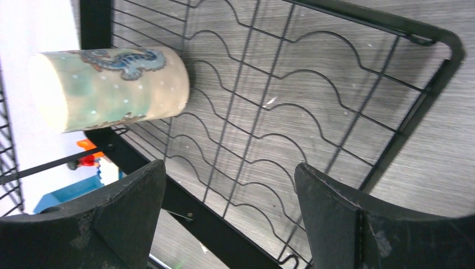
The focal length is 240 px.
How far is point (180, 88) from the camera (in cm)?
29.4
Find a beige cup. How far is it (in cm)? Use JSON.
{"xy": [99, 88], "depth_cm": 22.3}
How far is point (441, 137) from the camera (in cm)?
19.9
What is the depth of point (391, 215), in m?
0.065
